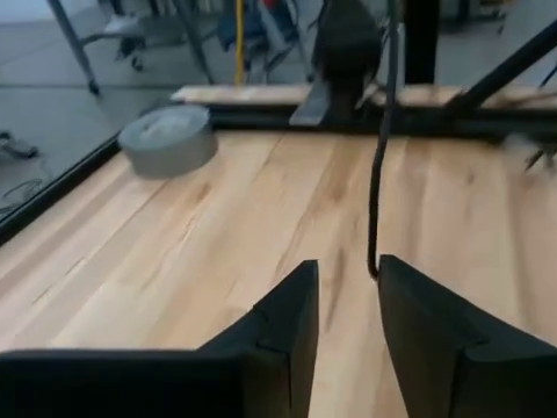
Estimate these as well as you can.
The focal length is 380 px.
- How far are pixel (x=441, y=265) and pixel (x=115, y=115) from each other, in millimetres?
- It's about 2926 millimetres.
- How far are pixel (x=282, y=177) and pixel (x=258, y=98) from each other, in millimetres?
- It's about 276 millimetres.
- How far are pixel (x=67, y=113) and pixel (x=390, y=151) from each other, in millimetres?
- It's about 3135 millimetres.
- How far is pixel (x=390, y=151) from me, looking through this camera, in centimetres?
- Somewhere near 53.4 centimetres.
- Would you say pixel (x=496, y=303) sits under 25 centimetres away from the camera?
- No.
